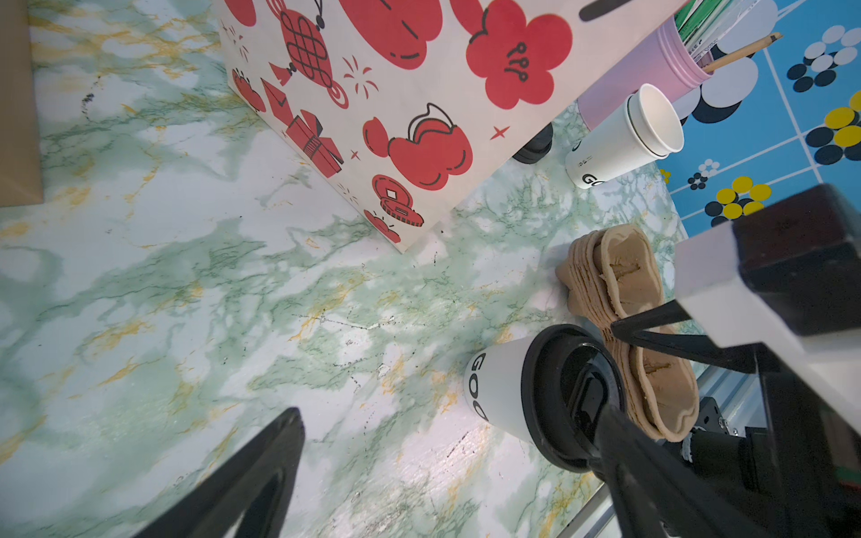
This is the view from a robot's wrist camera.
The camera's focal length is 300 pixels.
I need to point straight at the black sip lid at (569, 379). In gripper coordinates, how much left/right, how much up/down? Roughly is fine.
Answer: right 0.08 metres / down 0.07 metres
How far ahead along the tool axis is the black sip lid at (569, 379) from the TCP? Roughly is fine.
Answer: 0.08 metres
